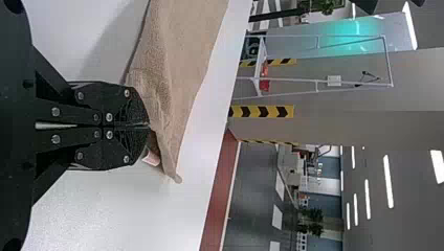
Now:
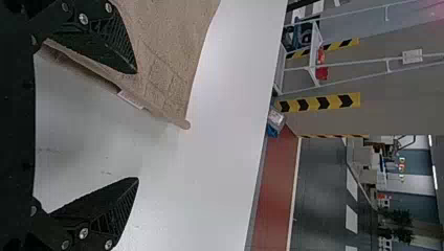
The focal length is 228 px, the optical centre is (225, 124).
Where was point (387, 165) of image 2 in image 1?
[309, 170]
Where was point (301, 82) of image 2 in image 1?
[246, 90]
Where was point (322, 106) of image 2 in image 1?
[262, 114]
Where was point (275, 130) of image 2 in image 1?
hidden
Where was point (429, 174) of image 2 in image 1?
[338, 177]
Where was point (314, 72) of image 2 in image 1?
[258, 83]
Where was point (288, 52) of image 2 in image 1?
hidden
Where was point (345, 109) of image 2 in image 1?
[281, 119]
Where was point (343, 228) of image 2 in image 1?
[270, 225]
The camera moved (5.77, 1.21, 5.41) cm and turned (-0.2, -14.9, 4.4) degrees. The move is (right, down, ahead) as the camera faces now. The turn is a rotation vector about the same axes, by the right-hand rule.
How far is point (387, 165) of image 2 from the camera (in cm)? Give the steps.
Same point in image 1: (309, 170)
Lens distortion: small
With the camera's turn undone = (309, 170) rotated by (0.2, 14.9, -4.4) degrees = (389, 166)
Parallax in x = 389 − 387 = 2 px, too small to triangulate
Depth ≈ 1065.7 cm
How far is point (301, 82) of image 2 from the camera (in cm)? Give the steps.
Same point in image 1: (246, 90)
Lens distortion: small
With the camera's turn undone = (246, 90) rotated by (0.2, 14.9, -4.4) degrees = (306, 83)
Parallax in x = 306 − 301 = 5 px, too small to triangulate
Depth ≈ 226.7 cm
